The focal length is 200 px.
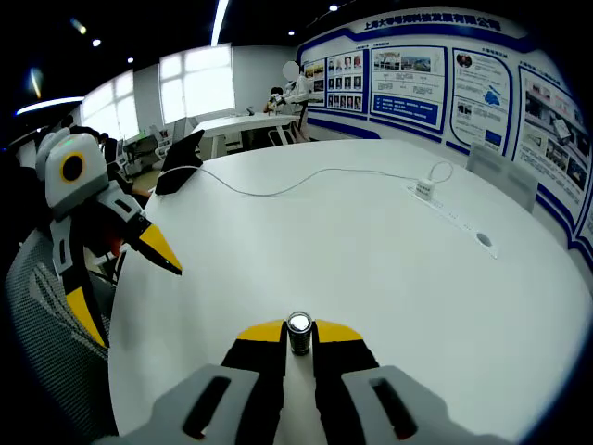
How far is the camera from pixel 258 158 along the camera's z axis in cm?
56.4

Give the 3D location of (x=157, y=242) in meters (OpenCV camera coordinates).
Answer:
(-0.114, 0.011, 0.126)

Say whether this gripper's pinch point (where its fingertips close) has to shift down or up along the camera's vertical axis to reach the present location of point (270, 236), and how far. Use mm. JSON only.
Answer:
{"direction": "up", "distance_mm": 51}

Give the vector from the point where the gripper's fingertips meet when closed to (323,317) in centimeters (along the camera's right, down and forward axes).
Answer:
(1.8, 2.2, 4.5)

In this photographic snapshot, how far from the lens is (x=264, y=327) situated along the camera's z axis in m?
0.089

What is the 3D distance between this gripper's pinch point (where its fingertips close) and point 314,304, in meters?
0.061

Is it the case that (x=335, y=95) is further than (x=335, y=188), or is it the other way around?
(x=335, y=95)

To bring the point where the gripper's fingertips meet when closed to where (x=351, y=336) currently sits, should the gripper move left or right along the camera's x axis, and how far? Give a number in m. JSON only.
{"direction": "right", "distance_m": 0.020}

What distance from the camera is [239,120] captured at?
2059 millimetres

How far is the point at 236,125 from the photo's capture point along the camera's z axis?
174.8cm

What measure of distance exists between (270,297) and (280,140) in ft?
7.563

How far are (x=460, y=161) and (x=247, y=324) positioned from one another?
226.8cm

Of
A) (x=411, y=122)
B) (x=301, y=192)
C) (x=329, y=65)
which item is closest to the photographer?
(x=301, y=192)

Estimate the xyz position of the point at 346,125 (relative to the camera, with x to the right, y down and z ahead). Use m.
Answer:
(0.799, -1.763, 2.932)

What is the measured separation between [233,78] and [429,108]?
3.920 m

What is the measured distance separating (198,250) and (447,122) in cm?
233.3

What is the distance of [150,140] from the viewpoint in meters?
3.066

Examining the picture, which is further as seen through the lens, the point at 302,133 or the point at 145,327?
the point at 302,133

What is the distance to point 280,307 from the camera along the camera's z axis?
181mm

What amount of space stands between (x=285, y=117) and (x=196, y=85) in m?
2.986

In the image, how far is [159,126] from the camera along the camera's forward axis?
10.065ft

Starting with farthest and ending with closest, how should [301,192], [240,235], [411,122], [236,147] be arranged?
1. [236,147]
2. [411,122]
3. [301,192]
4. [240,235]

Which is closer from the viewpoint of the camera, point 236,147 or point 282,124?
point 282,124

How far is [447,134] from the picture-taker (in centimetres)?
145.0

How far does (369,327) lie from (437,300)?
0.307 feet

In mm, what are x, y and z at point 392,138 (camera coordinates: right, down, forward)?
(1234, -1210, 2203)

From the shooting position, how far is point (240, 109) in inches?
146.10
